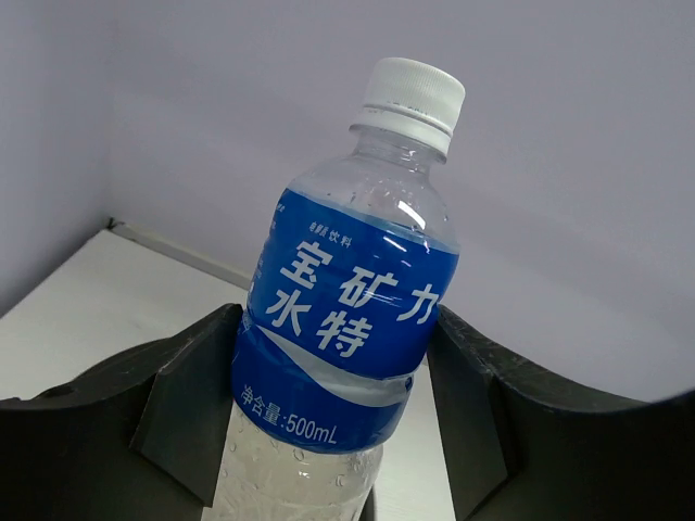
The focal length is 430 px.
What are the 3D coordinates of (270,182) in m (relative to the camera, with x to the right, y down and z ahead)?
(-0.111, -0.117, 0.594)

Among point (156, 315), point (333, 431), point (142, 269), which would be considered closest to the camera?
point (333, 431)

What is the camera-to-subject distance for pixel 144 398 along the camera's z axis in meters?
0.078

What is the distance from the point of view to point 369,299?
0.108 metres

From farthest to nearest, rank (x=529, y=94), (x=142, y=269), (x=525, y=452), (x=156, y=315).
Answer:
(x=142, y=269) → (x=156, y=315) → (x=529, y=94) → (x=525, y=452)

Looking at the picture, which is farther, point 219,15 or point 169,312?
point 169,312

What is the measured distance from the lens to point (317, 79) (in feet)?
1.643

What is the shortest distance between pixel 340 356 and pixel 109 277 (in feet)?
1.891

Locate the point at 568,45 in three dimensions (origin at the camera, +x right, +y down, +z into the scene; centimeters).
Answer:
(22.8, -23.2, 43.9)

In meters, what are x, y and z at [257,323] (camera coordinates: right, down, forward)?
(-0.026, 0.016, 0.118)

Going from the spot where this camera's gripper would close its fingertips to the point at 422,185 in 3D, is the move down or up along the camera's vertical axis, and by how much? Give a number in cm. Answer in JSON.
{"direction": "up", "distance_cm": 4.0}

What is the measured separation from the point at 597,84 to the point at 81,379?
54.0 cm

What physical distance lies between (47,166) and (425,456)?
59.6cm

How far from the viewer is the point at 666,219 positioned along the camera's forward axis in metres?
0.532

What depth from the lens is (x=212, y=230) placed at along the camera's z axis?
0.660 meters

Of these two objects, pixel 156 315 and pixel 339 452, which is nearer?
pixel 339 452

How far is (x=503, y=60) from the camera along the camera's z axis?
1.502 feet

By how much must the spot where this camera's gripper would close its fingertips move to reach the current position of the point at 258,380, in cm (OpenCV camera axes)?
(-1.9, 1.5, -3.3)

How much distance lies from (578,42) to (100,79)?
1.782 ft

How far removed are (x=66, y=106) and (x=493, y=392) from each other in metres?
0.561

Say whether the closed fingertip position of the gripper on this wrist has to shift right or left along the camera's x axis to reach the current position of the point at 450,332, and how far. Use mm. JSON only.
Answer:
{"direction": "right", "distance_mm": 33}

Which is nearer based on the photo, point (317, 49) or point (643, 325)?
point (317, 49)

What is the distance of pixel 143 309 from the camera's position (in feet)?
1.864

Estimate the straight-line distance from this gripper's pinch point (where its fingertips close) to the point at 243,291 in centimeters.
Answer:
54.2

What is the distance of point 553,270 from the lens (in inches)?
23.80

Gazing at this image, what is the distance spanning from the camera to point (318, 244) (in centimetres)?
10.8

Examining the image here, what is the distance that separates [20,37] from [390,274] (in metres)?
0.457
